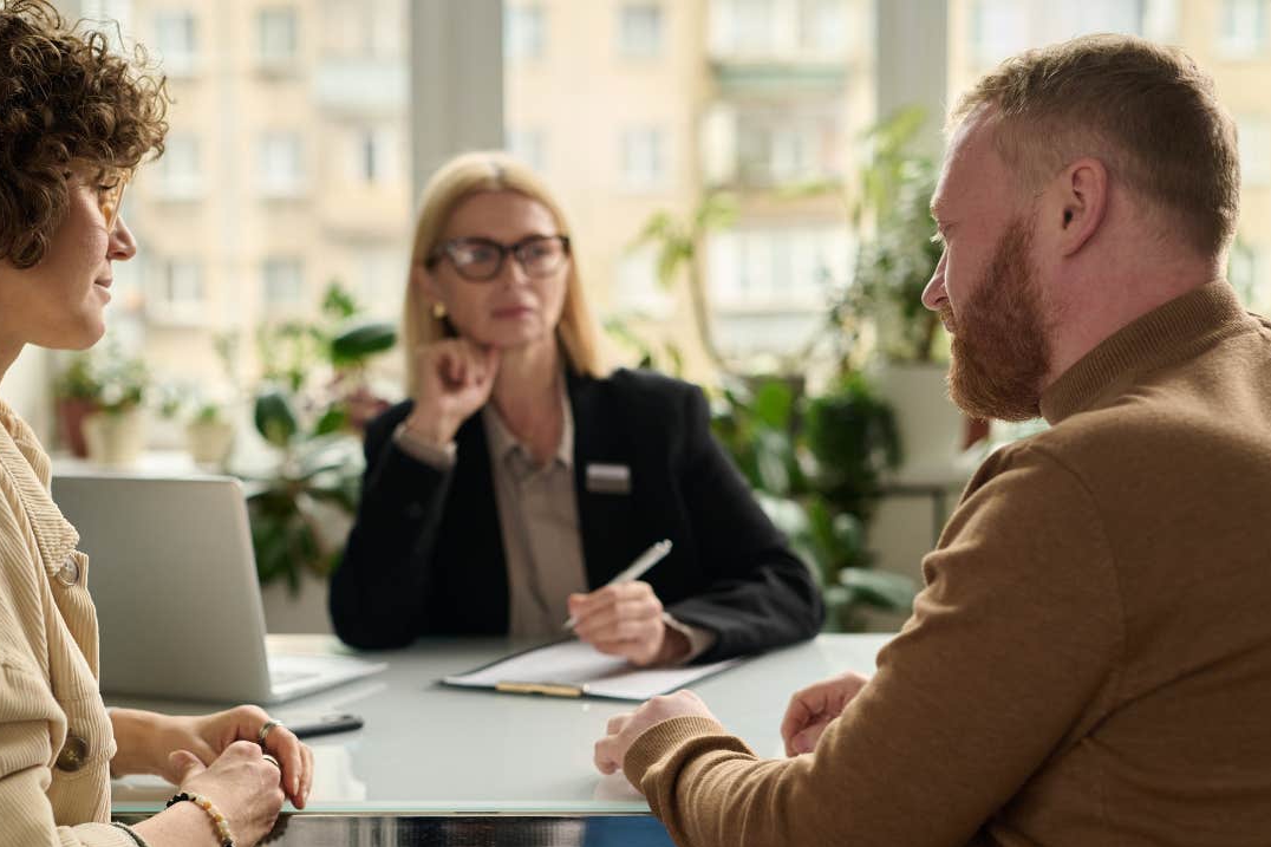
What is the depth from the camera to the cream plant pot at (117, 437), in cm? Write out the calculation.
Edge pixels: (83, 430), (144, 430)
Real size parallel to the image plane ≈ 15.2 cm
Size in the image = 144 - 83 = 61 px
Focal length ≈ 1530 px
Depth = focal length × real size / size in the image = 1530 × 15.2 / 61 = 381.2 cm
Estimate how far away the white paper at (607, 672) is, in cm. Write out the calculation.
Edge pixels: (439, 683), (743, 661)
Real size parallel to the image plane ≈ 38.7 cm
Size in the image = √((743 - 439)² + (683 - 661)²) = 305 px
Depth = focal length × real size / size in the image = 1530 × 38.7 / 305 = 194.1 cm
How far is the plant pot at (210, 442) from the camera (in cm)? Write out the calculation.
Edge pixels: (210, 419), (210, 471)
Real size parallel to the image plane ≈ 12.7 cm
Size in the image = 471 - 419 = 52 px
Depth = focal length × real size / size in the image = 1530 × 12.7 / 52 = 373.7 cm
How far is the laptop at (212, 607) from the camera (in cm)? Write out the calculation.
Edge pixels: (100, 664), (383, 666)
Real size parallel to the image plane ≈ 32.8 cm
Size in the image = √((383 - 100)² + (666 - 664)²) = 283 px
Depth = focal length × real size / size in the image = 1530 × 32.8 / 283 = 177.3 cm
